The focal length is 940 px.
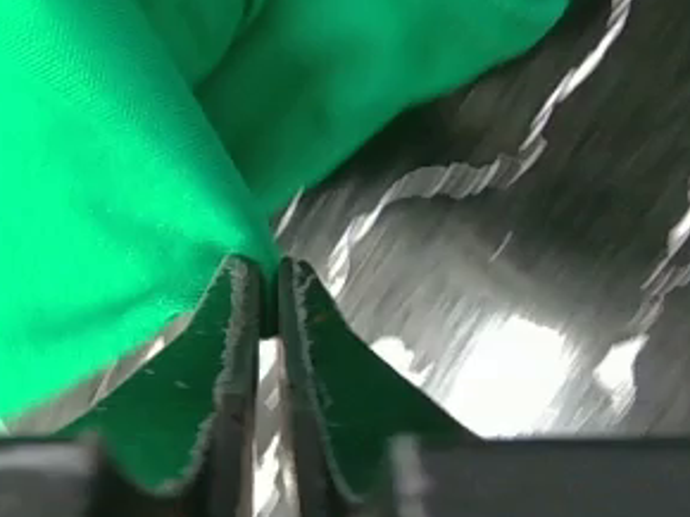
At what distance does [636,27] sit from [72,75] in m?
0.097

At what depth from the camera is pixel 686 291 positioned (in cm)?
17.3

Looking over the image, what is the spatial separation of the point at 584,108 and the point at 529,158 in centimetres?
1.4

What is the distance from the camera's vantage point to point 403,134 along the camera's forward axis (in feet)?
0.598

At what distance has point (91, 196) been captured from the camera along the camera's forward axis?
162 millimetres

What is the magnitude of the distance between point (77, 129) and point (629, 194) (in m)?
0.099

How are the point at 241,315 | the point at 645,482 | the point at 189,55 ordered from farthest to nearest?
1. the point at 189,55
2. the point at 241,315
3. the point at 645,482

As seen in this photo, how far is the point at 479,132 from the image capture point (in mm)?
177

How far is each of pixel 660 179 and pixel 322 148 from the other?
0.203ft

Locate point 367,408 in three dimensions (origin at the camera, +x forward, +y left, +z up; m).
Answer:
(0.090, -0.002, -0.014)

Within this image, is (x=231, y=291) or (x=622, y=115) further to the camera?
(x=622, y=115)

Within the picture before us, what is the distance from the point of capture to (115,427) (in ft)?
0.272

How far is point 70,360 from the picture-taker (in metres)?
0.185

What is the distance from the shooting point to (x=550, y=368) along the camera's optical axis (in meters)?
0.186

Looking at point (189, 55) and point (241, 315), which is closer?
point (241, 315)

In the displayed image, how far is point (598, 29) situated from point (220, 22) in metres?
0.069

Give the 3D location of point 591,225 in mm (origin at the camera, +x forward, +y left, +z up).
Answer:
(175, -45, 7)

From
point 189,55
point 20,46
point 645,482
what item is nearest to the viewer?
point 645,482

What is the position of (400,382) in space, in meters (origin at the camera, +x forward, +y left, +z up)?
(0.097, -0.005, -0.012)

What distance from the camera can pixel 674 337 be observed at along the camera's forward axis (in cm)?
17.6

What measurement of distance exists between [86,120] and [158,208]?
1.9 cm

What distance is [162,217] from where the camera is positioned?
0.517 ft

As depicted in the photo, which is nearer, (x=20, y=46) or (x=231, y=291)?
(x=231, y=291)
